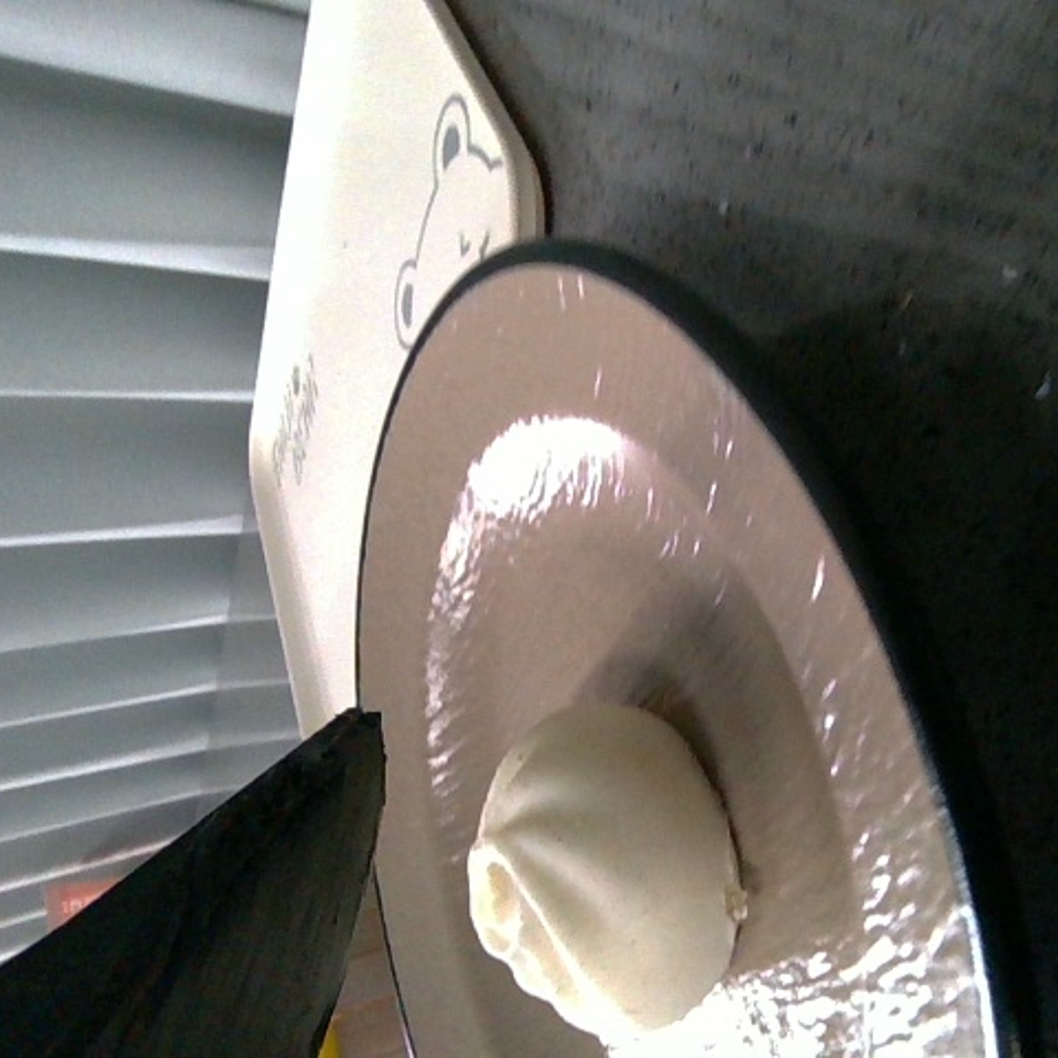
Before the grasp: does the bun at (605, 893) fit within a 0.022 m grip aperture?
nope
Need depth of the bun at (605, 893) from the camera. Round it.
0.14 m
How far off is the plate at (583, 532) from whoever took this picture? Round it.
0.19 m
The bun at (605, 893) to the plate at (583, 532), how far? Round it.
0.08 m
